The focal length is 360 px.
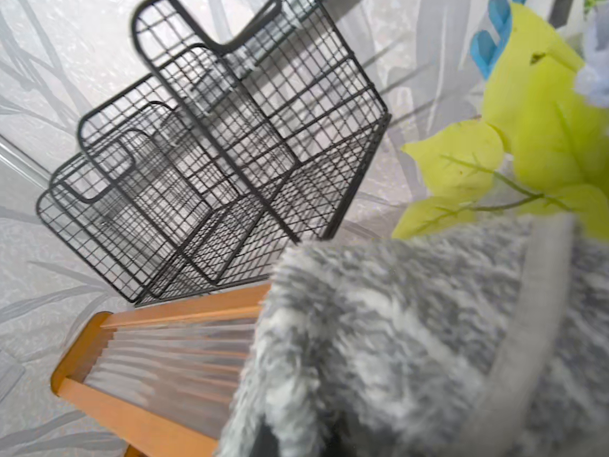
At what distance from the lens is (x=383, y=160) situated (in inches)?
17.76

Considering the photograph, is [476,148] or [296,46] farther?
[296,46]

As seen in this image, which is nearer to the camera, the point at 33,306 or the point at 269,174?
the point at 269,174

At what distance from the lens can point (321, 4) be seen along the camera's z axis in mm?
284

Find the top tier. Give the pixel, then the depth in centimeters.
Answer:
[149, 429], 22.7 centimeters

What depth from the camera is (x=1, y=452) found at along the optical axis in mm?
669

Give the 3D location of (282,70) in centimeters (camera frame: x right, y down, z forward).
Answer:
(-2.3, -15.0, 36.5)

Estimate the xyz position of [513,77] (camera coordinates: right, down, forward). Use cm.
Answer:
(9.8, -6.6, 17.0)

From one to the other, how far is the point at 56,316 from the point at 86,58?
536 mm

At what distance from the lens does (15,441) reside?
0.686 meters

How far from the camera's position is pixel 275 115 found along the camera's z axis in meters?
0.404

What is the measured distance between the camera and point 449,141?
202 millimetres

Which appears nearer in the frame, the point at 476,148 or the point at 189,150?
the point at 476,148

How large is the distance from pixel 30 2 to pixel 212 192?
0.321 metres

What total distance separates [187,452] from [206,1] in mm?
379

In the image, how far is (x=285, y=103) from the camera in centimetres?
37.3

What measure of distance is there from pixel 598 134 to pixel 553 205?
3.5 cm

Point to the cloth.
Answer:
(486, 351)

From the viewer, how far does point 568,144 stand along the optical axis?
0.163 meters
